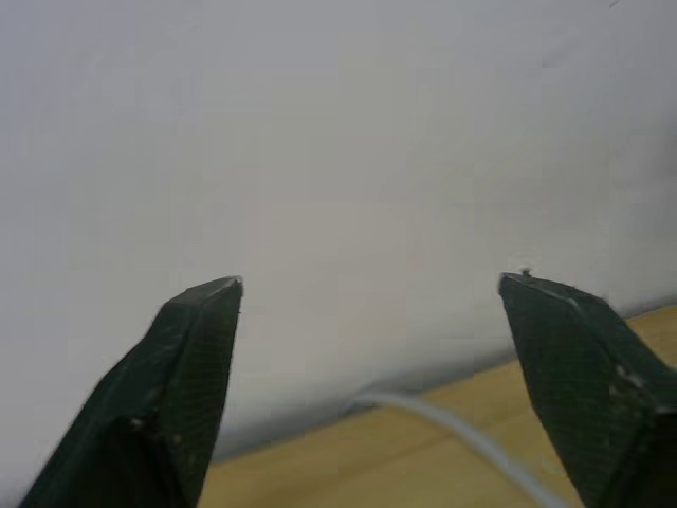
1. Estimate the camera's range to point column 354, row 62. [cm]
23.9
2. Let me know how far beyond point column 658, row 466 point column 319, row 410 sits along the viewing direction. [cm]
32.0
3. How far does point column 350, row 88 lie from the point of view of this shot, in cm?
24.7
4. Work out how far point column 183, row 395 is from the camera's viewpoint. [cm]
6.5
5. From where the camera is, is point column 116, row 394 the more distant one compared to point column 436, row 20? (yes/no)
no
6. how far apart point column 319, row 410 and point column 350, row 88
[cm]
27.4
